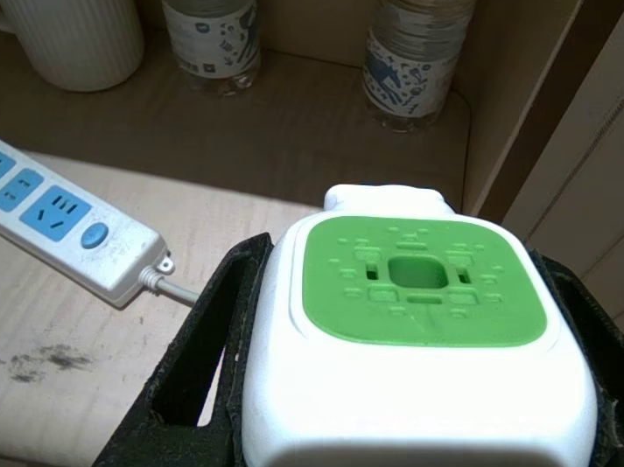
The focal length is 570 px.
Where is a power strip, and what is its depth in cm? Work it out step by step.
Position in the image: (57, 220)
Edge pixels: (43, 260), (86, 190)
Size in pixels = √((86 - 43)² + (260 - 190)²) = 82 px
Physical size ≈ 5.4 cm
Depth = focal length · physical size / size in pixels = 570 · 5.4 / 82 = 37.5 cm
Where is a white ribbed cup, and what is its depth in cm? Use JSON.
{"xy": [73, 22], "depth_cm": 39.3}
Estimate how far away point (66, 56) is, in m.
0.41
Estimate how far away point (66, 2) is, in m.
0.38
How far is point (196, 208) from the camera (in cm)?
41.1
